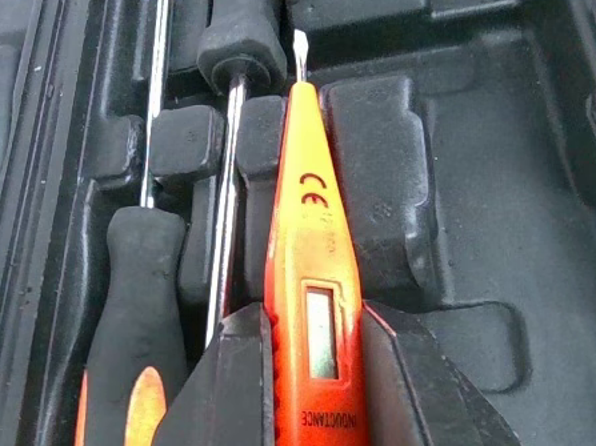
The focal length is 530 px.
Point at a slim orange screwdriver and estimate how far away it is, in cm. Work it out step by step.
Position in the image: (322, 305)
Endpoints: (269, 317), (359, 313)
Apparent size = √((359 - 269)² + (317 - 313)²) = 90 px
Real size ≈ 1.6 cm
Distance = focal length × real size / apparent size = 530 × 1.6 / 90 = 9.4 cm
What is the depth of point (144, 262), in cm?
11.8
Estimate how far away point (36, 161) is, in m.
0.130
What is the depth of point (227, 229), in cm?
11.8
